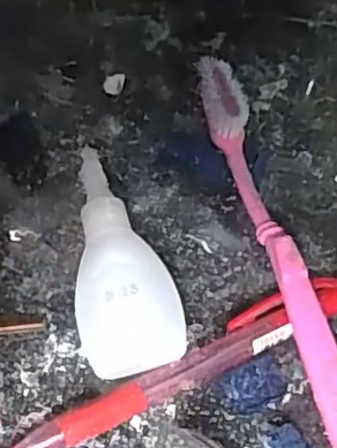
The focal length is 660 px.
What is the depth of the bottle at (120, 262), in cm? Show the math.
Edge pixels: (88, 147), (130, 377)
Real span ~ 8.5 cm
Apparent span = sqrt((130 - 88)**2 + (377 - 147)**2) = 234 px
Depth = focal length * real span / apparent span = 660 * 8.5 / 234 = 24.0 cm
